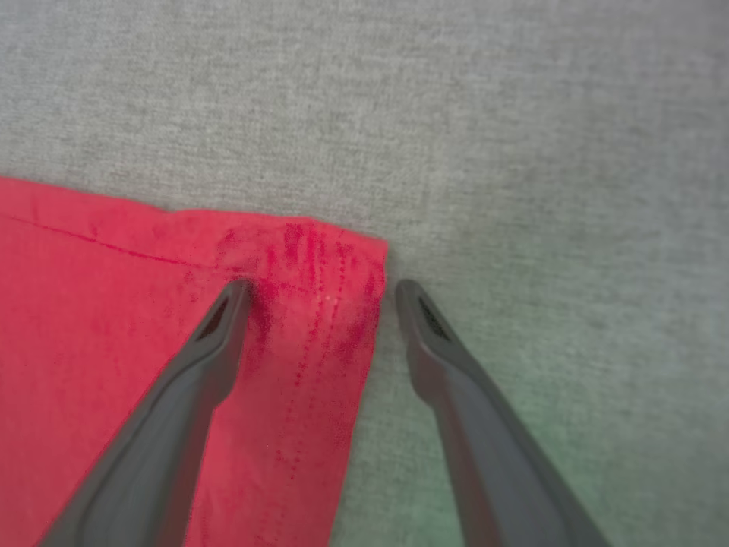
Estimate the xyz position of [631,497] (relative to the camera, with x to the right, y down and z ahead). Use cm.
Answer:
(6.4, 5.4, 9.4)

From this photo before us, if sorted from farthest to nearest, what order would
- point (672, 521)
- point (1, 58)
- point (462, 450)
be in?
point (1, 58)
point (672, 521)
point (462, 450)

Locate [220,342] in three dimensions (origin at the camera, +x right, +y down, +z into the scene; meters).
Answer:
(-0.032, 0.015, 0.080)

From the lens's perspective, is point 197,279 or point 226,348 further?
point 197,279

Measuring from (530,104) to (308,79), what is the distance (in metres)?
0.059

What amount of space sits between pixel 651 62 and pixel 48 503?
0.712ft

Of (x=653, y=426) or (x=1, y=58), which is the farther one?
(x=1, y=58)

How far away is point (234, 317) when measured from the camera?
0.088 meters

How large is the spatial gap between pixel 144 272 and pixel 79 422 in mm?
52

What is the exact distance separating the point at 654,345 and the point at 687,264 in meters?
0.021

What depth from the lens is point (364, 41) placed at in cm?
10.3

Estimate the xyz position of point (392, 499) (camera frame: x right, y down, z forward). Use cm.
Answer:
(0.7, 5.9, 9.8)

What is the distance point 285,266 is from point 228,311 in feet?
0.067

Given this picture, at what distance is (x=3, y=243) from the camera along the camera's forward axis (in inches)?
4.35

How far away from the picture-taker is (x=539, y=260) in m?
0.096

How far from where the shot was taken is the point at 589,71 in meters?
0.098

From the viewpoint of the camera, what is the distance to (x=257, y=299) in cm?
10.4

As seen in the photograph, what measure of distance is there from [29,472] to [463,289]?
0.149 meters

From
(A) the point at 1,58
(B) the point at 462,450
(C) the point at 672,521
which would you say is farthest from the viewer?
(A) the point at 1,58

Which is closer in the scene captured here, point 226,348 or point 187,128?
point 226,348

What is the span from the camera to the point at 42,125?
111 millimetres

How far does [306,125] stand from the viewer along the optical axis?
10.2 centimetres

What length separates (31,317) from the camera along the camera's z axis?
0.355 ft
